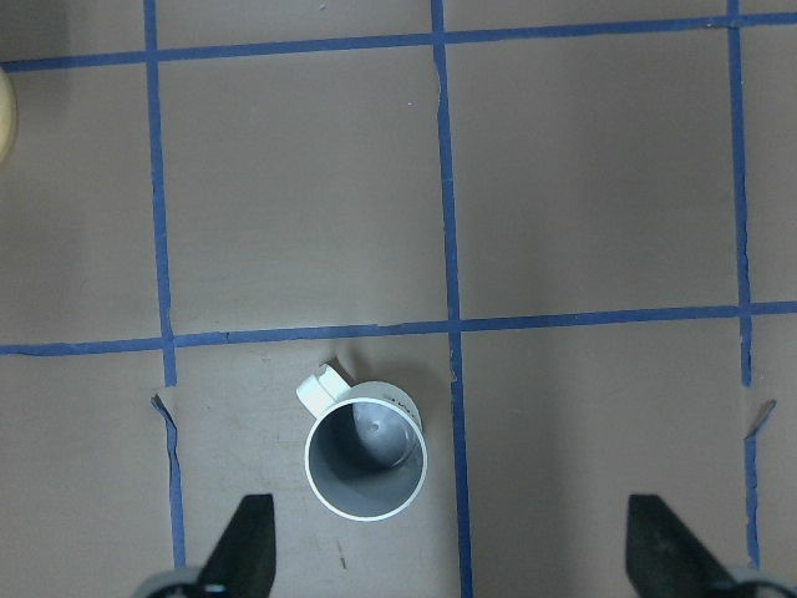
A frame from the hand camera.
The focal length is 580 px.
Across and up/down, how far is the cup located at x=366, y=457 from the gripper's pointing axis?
4.4 cm to the left and 11.0 cm down
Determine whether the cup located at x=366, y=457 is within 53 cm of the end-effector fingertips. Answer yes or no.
yes
